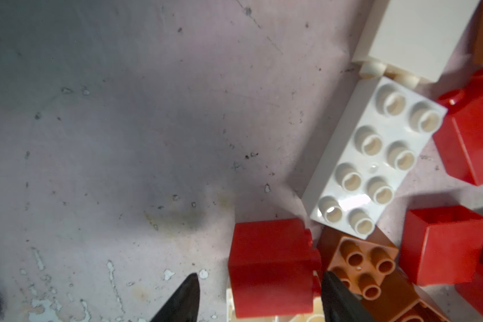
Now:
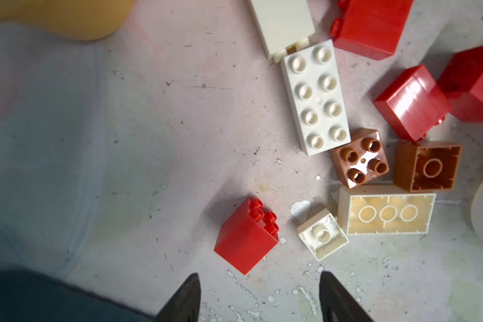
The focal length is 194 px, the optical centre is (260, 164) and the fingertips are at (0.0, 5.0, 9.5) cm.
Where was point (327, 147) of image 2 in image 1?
[338, 226]
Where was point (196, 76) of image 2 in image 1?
out of view
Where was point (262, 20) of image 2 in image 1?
[391, 11]
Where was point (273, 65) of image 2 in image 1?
[352, 73]
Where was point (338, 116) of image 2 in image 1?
[378, 204]
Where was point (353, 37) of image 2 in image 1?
[464, 131]
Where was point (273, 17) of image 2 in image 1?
[407, 20]
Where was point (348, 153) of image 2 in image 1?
[354, 252]
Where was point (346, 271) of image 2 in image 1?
out of view
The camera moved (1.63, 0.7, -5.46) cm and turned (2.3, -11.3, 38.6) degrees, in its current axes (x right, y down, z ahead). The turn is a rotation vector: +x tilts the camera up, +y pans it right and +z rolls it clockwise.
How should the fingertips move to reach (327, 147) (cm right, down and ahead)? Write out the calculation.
Same point in image 1: (338, 226)
Lens distortion: small
With the camera's turn undone = (338, 226) rotated by (-2.3, 11.3, -38.6) degrees = (414, 158)
Parallax in x = 414 - 327 = 87 px
Pixels from centre = 414 - 260 = 154 px
Depth = (focal length * move right - pixels from centre * move ahead) / parallax = (194 * 1.63 - 154 * (-5.46)) / 87 = (316.22 - (-840.84)) / 87 = 1157.06 / 87 = 13.3 cm
Right of the camera = (x - centre x) * depth / focal length = (327 - 260) * 13.3 / 194 = 4.6 cm
Down from the camera = (y - centre y) * depth / focal length = (147 - 164) * 13.3 / 194 = -1.2 cm
Offset = (right, down, depth) - fingertips = (4.6, -1.2, 13.3) - (0.0, 5.0, 9.5) = (4.6, -6.2, 3.8) cm
Between the fingers? no
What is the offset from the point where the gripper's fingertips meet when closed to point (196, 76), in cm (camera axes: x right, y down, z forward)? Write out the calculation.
Same point in image 1: out of view, so can't triangulate
Depth by eye: about 14.2 cm
Right of the camera: about -4.7 cm
Down from the camera: about -6.1 cm
Offset = (right, down, depth) - fingertips = (-4.7, -6.1, 14.2) - (0.0, 5.0, 9.5) = (-4.7, -11.1, 4.7) cm
Between the fingers? no
